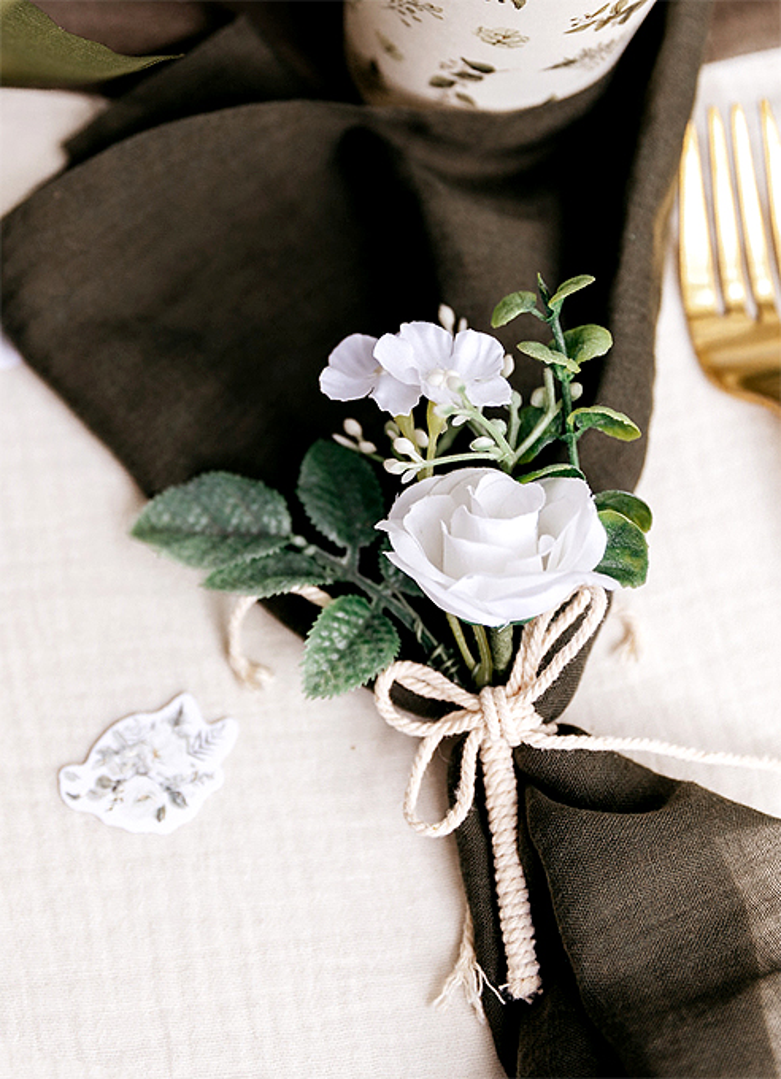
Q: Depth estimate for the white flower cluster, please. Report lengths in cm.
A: ~23.1 cm
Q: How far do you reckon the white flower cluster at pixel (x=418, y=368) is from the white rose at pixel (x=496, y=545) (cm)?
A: ~3.7 cm
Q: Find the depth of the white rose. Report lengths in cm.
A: ~22.0 cm
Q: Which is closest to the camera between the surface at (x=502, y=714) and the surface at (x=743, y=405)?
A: the surface at (x=502, y=714)
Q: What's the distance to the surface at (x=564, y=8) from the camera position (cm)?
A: ~26.9 cm
